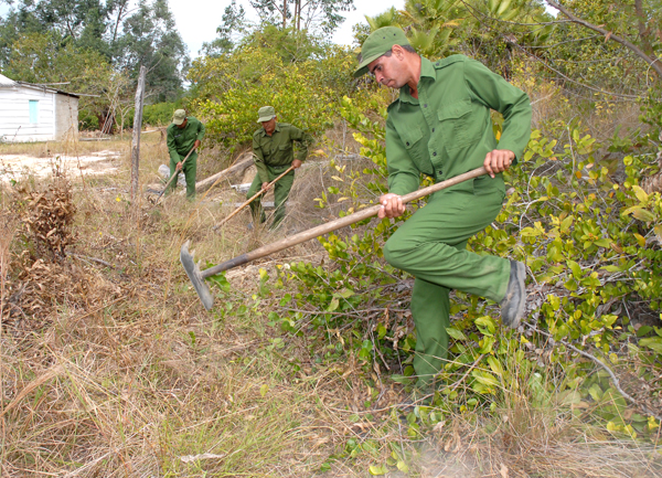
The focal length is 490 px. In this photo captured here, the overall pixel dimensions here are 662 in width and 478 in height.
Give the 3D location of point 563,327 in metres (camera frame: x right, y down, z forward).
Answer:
(1.16, 0.44, 2.43)

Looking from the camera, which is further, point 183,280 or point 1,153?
point 1,153

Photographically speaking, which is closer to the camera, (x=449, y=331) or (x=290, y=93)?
(x=449, y=331)

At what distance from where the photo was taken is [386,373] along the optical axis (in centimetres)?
320

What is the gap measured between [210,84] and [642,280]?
11.7 m

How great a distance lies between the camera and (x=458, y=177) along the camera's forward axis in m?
2.63

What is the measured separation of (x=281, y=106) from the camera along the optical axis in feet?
29.5

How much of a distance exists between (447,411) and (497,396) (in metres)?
0.29

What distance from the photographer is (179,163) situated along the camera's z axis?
788 centimetres

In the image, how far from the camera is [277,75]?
12.1m

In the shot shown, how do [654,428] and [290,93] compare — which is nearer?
[654,428]

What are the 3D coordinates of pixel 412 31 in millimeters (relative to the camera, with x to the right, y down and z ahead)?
(1330, -3401, 8023)

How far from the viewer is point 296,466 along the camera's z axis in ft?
7.61

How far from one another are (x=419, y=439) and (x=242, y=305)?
1.51m

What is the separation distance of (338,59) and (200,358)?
9749 millimetres

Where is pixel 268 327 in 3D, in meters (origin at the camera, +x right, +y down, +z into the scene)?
(-0.46, 0.66, 3.63)

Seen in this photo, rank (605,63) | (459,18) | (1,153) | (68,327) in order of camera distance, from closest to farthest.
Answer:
(68,327) < (605,63) < (459,18) < (1,153)

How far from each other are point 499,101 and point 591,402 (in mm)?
1663

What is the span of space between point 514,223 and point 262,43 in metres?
17.7

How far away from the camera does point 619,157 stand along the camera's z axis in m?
4.30

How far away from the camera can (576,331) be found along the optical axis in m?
2.51

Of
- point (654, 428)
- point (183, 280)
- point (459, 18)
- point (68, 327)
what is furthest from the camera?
point (459, 18)

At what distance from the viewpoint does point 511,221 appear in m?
3.42
